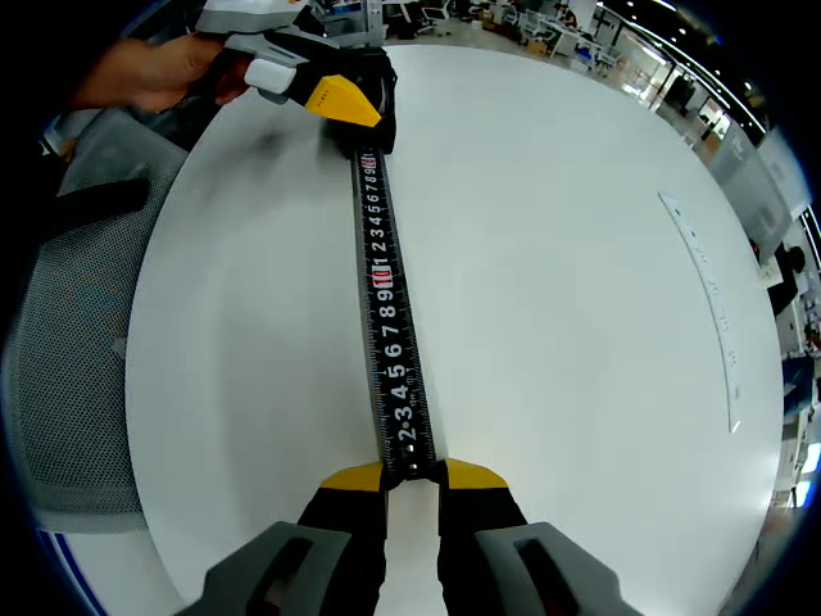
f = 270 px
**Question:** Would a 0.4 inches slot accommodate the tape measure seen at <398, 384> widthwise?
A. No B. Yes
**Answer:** A. No

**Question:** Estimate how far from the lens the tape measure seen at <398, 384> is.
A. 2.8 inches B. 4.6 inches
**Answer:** B. 4.6 inches

